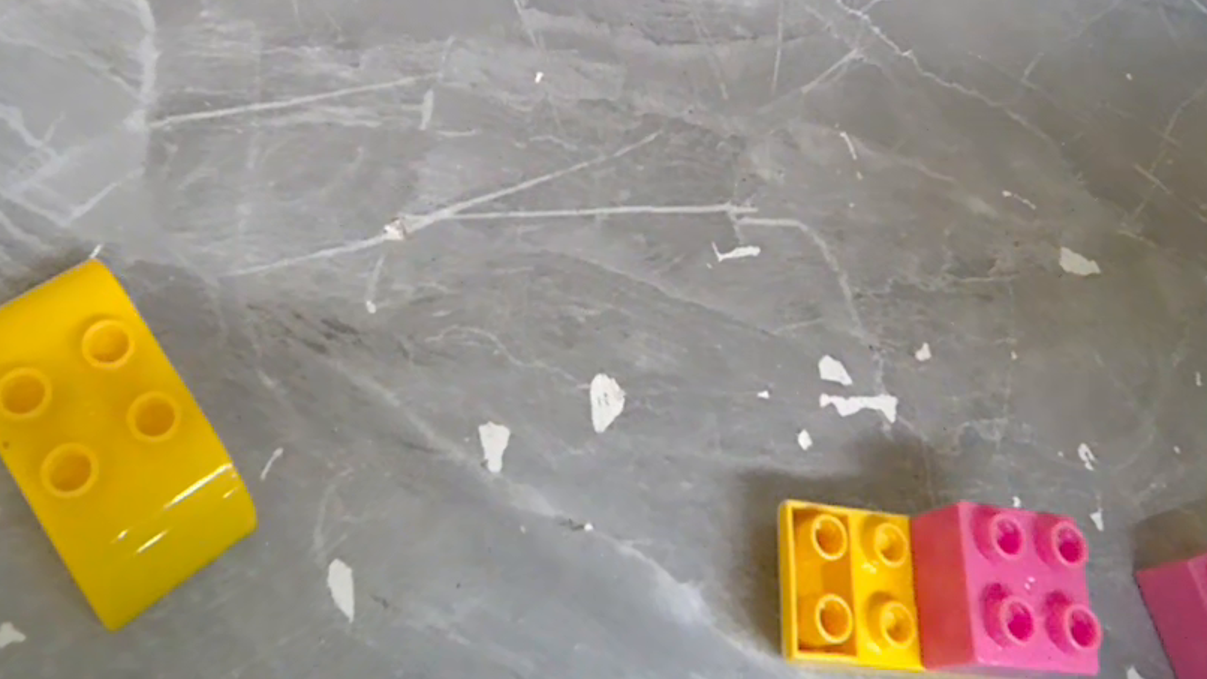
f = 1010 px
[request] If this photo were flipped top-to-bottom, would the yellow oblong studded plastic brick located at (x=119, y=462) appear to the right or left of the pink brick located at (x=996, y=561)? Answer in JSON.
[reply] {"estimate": "left"}
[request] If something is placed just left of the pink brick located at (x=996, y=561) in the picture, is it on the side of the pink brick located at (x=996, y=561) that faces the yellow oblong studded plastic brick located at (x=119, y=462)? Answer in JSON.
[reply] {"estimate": "yes"}
